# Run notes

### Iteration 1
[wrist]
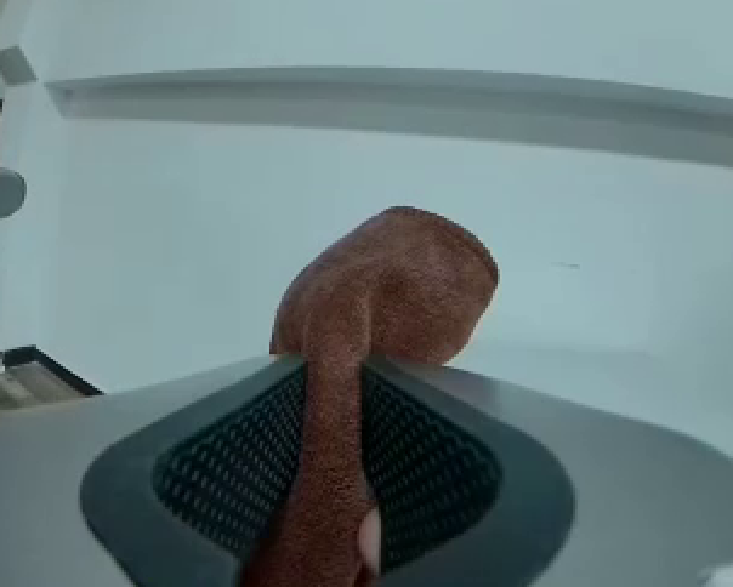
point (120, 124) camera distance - 47.5 in

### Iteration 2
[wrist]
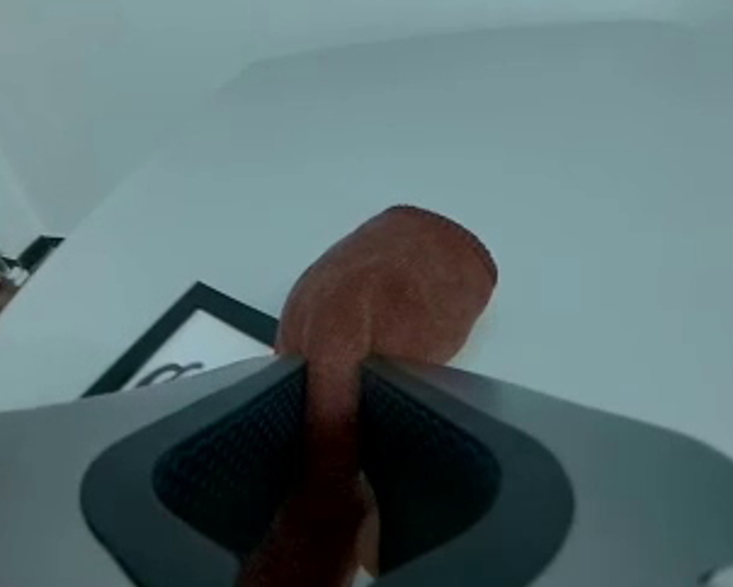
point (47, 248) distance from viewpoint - 55.5 in
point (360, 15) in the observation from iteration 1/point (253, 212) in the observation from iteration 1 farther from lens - point (253, 212) in the observation from iteration 1
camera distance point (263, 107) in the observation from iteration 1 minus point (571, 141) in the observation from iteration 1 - 6.9 in
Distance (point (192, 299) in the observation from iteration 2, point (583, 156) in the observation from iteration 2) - 12.5 in
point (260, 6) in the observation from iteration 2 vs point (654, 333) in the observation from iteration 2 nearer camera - point (654, 333) in the observation from iteration 2
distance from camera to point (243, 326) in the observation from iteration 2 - 8.1 in
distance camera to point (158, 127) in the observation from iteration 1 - 45.8 in
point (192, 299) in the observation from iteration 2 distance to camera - 8.8 in
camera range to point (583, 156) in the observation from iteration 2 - 10.6 in
